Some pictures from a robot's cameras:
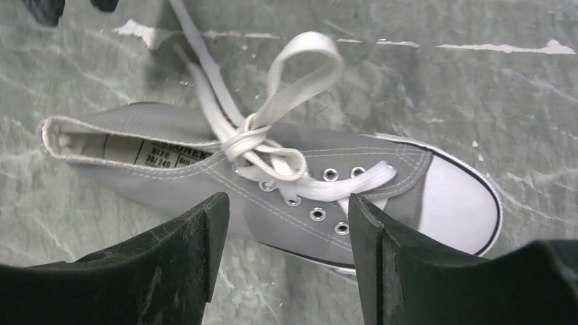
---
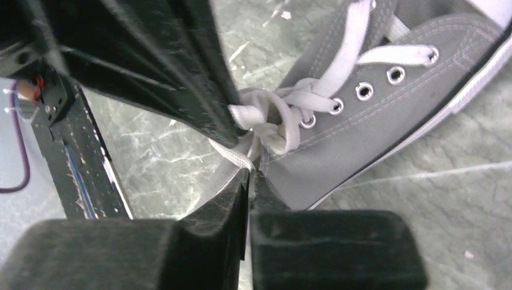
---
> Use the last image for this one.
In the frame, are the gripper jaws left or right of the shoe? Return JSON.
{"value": "left"}
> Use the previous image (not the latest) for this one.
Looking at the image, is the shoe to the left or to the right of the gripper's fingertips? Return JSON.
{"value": "left"}
